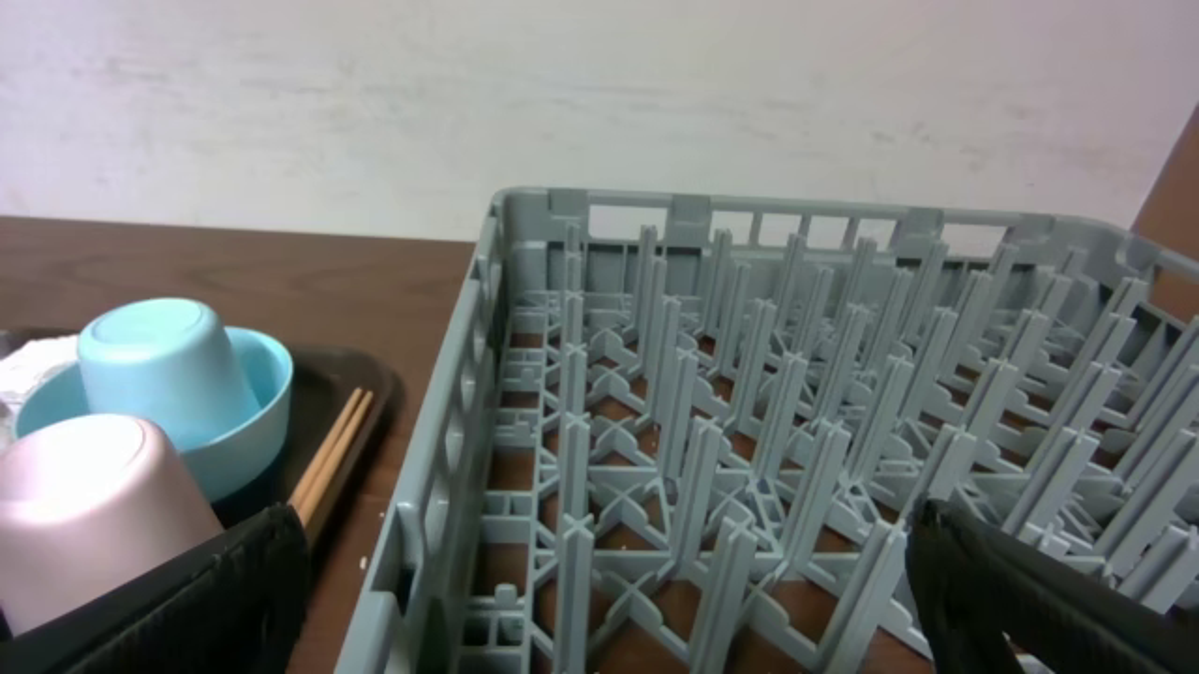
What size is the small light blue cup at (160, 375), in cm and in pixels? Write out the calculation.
Physical size ≈ 7.4 cm
Opposite edges: (129, 306), (192, 446)
Size in pixels = √((192 − 129)² + (446 − 306)²) = 154 px
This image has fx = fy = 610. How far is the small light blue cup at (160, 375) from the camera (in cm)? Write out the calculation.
Distance from the camera = focal length × physical size / size in pixels = 610 × 7.4 / 154 = 29.3 cm
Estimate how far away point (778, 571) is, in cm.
27.6
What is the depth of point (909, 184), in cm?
56.9
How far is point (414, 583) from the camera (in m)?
0.183
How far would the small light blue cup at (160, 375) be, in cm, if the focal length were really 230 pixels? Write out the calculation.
Distance from the camera = focal length × physical size / size in pixels = 230 × 7.4 / 154 = 11.1 cm
